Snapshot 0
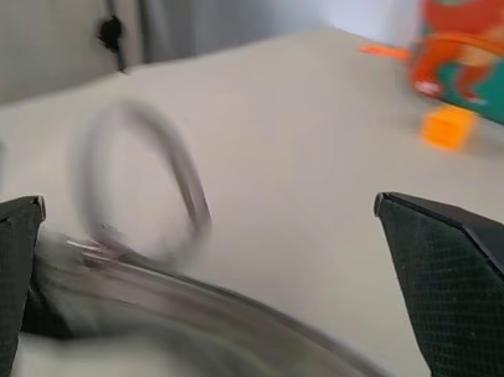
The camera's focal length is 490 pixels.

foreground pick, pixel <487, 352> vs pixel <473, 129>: Pixel <487, 352>
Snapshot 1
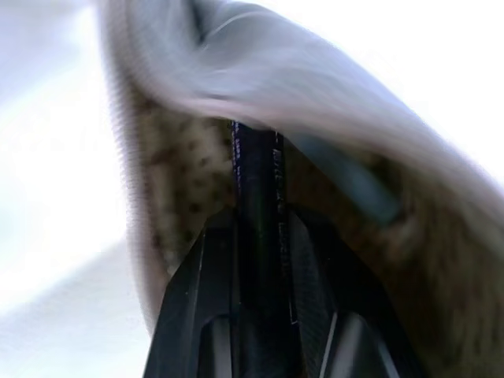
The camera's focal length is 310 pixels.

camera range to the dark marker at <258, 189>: 9.0 cm
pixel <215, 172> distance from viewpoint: 10.9 cm
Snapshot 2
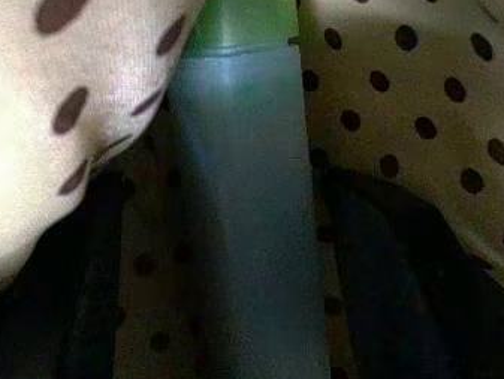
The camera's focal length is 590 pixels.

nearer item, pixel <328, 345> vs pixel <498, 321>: Pixel <498, 321>
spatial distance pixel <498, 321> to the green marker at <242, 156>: 3.9 cm
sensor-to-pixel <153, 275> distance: 9.9 cm
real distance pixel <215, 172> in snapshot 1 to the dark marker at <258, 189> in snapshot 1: 2.5 cm
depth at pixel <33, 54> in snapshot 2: 5.3 cm
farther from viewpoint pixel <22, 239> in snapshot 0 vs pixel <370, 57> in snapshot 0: Pixel <370, 57> in snapshot 0
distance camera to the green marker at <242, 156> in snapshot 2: 8.7 cm
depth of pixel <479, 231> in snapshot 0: 7.9 cm
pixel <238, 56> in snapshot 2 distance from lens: 8.3 cm
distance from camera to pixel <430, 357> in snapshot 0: 8.9 cm
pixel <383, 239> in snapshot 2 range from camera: 8.0 cm
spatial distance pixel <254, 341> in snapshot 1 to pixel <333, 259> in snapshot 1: 3.3 cm
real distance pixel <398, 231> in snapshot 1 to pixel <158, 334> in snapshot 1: 8.1 cm
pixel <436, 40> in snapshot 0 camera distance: 60.0 cm
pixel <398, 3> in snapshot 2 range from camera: 9.3 cm
